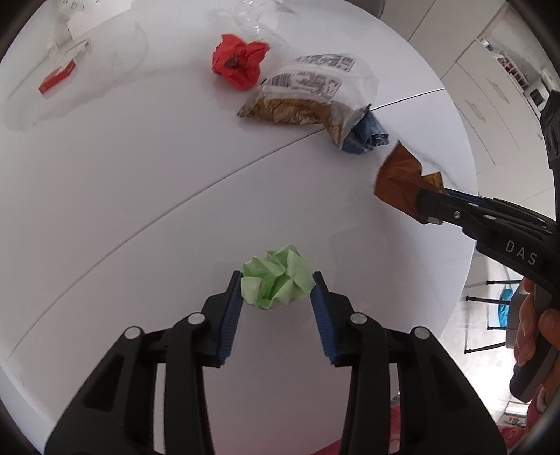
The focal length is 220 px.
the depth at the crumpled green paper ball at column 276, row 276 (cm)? Maybe 11cm.
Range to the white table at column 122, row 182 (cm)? The depth is 14cm.
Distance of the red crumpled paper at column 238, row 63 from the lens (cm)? 15cm from the camera.
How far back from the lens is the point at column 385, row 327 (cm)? It's 14cm away.
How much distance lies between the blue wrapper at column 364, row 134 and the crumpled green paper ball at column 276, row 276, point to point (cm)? Around 13cm.
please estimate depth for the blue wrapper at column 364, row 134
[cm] 16cm or so.
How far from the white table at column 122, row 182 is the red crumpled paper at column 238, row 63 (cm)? About 14cm.
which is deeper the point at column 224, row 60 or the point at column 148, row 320 The point at column 224, row 60 is the farther one.
